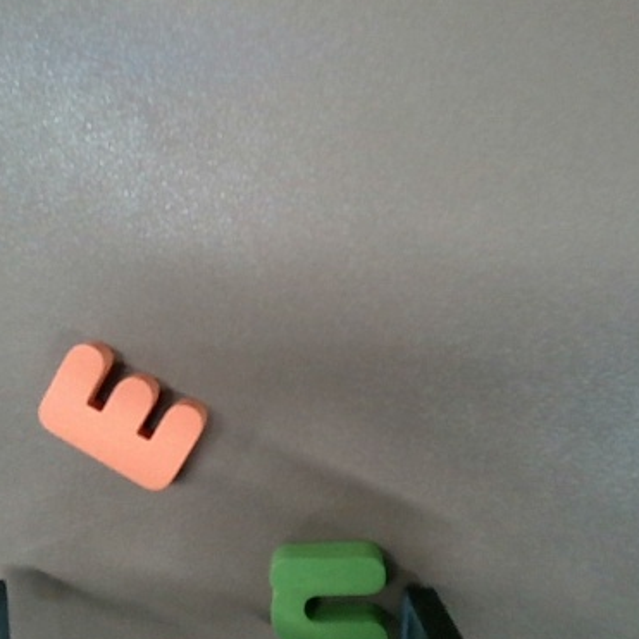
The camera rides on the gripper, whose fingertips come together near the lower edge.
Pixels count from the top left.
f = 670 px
Fingers up or down in cam image for the green letter located at (328, 564): up
end effector lateral offset to the green letter located at (328, 564): 3 cm right
the green letter located at (328, 564) distance to camera: 14 cm
